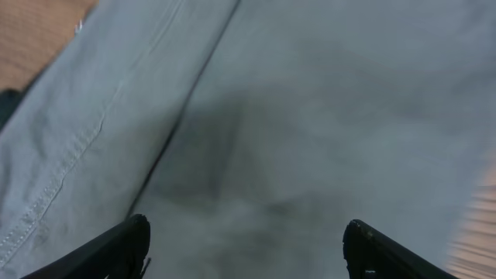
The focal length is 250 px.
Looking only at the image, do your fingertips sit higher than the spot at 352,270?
yes

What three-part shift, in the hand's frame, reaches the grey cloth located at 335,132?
right by 0.051 metres; up by 0.012 metres; forward by 0.063 metres

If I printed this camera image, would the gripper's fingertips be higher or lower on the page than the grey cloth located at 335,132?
lower

